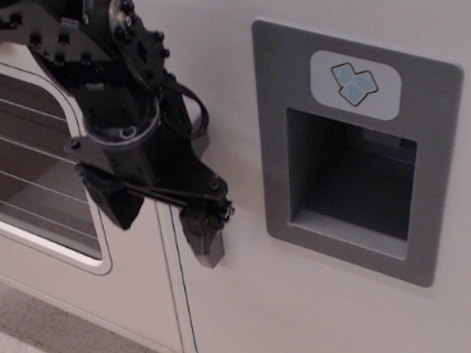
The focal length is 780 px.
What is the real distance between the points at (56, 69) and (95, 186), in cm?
10.1
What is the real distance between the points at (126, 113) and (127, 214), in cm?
12.3
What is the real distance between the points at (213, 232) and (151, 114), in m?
0.105
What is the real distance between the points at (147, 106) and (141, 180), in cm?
4.8
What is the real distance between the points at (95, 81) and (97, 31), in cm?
5.4
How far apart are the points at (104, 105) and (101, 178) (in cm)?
8.9
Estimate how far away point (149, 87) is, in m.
0.370
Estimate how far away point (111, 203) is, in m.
0.471
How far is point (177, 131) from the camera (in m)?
0.429
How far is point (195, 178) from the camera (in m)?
0.430
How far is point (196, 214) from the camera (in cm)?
43.7
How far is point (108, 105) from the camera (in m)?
0.374
